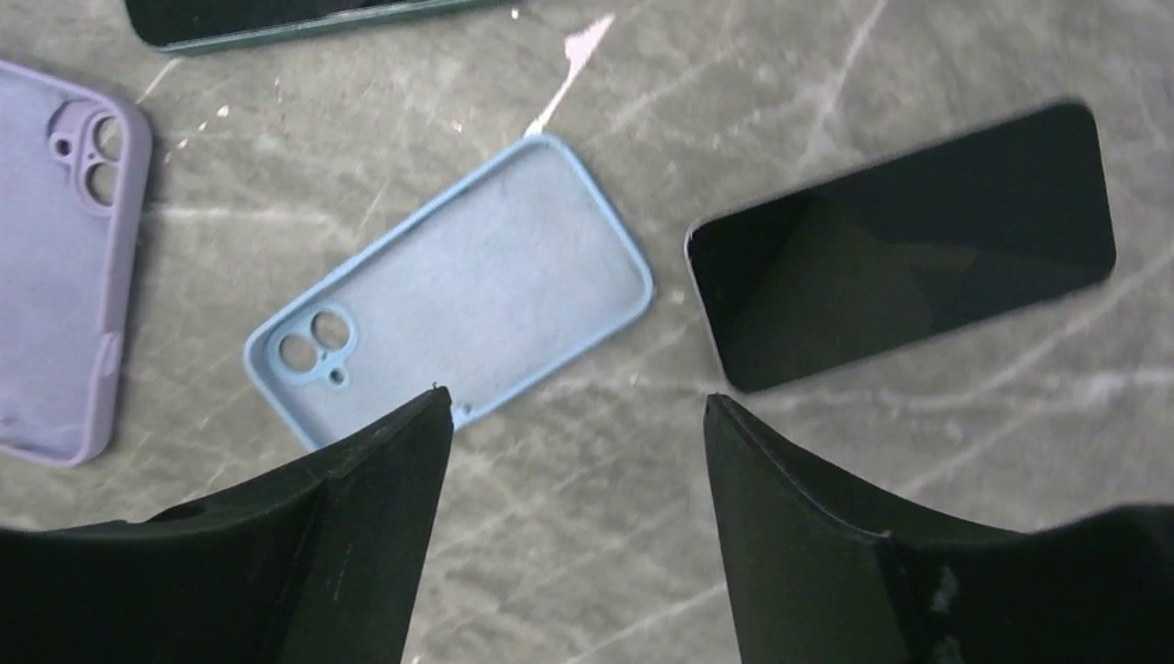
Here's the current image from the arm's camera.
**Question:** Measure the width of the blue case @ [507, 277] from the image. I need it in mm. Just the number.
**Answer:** 78

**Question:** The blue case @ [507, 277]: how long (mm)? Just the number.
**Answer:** 158

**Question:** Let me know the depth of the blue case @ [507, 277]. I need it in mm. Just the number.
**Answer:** 230

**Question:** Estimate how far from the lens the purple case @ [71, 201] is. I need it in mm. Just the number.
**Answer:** 229

